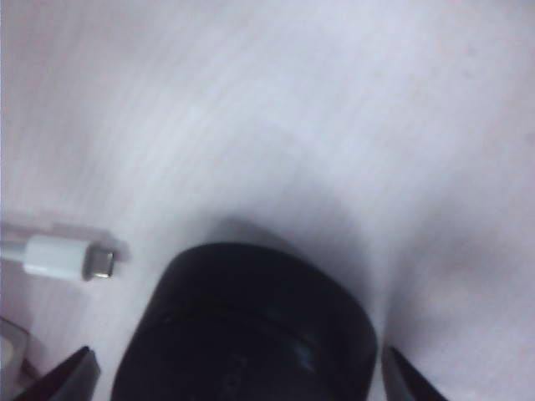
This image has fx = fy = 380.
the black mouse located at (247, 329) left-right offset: Right by 4 mm.
